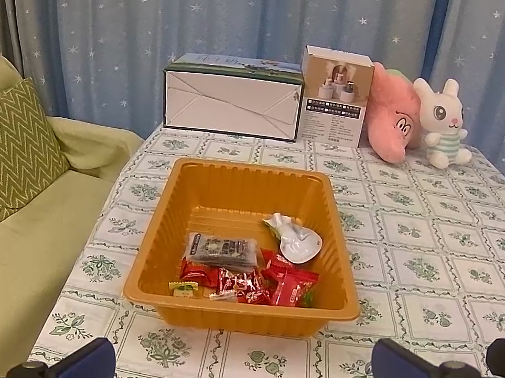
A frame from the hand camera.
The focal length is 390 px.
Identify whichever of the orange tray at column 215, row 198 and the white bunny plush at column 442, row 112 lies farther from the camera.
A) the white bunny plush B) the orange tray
A
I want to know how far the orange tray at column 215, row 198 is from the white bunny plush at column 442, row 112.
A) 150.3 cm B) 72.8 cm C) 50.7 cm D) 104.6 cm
C
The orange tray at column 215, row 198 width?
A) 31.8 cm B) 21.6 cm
B
